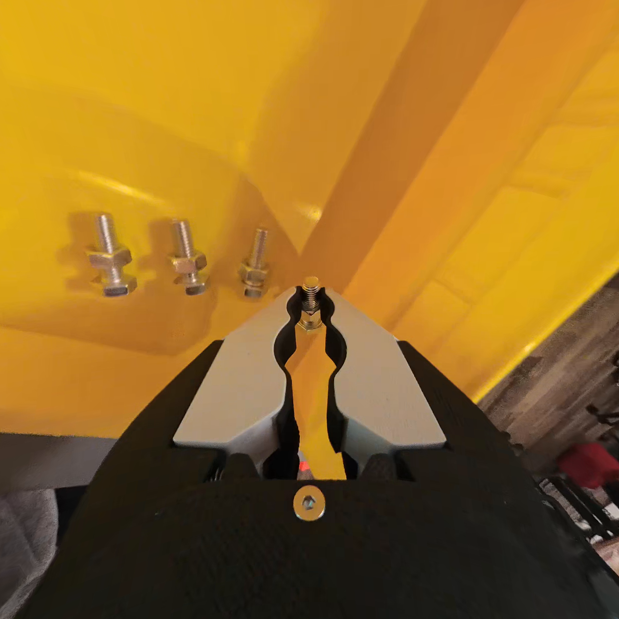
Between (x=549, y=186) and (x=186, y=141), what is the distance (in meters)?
0.149

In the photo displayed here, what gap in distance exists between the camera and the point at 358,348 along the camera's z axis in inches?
3.63

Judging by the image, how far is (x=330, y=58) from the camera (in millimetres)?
120

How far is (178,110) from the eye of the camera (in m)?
0.118

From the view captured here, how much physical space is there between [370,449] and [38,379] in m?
0.164

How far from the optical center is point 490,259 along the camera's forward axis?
11.3 cm

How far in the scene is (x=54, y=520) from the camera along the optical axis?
1.015 ft

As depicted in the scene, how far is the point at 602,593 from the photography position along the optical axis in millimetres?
1393

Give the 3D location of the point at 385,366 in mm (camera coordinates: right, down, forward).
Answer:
(24, 18, 85)

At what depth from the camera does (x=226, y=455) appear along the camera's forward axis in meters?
0.063

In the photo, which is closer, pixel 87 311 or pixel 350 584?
pixel 350 584

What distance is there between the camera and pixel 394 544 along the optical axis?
44 mm

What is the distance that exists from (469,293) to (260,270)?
101 mm

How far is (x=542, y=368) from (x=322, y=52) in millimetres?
2151

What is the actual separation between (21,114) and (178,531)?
0.514ft

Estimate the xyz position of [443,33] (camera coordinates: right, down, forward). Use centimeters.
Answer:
(6.1, -12.4, 12.4)

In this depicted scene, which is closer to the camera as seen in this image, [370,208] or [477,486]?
[477,486]

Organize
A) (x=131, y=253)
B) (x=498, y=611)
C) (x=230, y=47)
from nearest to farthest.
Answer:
(x=498, y=611), (x=230, y=47), (x=131, y=253)

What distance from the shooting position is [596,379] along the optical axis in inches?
76.07

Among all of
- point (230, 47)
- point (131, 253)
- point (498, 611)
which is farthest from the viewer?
point (131, 253)

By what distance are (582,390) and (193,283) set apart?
2.817 metres

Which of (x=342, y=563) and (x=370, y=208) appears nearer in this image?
(x=342, y=563)

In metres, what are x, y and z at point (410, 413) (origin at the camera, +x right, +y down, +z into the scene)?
(0.026, 0.027, 0.070)
